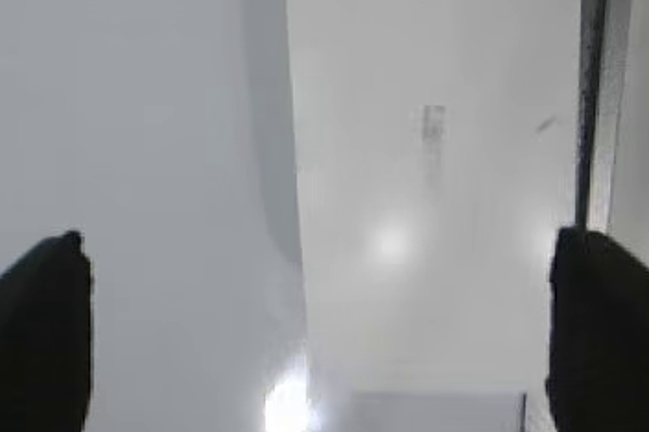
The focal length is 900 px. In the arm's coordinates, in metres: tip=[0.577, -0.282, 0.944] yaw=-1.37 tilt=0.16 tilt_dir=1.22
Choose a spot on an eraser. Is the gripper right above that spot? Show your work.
Eraser: pixel (432, 108)
Going straight down, the gripper lands at: (360, 92)
Offset right in the picture: about 0.016 m
Offset up in the picture: about -0.003 m
Picture right, in the arm's axes = (cos(yaw), sin(yaw)) = (cos(-1.37), sin(-1.37)) = (0.199, -0.980)
Picture up, in the arm's axes = (-sin(yaw), cos(yaw)) = (0.980, 0.199)
Move = offset right * picture right + offset up * picture up = 0.016 * (0.199, -0.980) + (-0.003) * (0.980, 0.199) = (0.000, -0.016) m
New position = tip + move = (0.577, -0.282) + (0.000, -0.016) = (0.577, -0.298) m
Distance to move = sqrt(0.000^2 + (-0.016)^2) = 0.016 m
Lined up (within 0.02 m)? 0.016 < 0.02, so yes
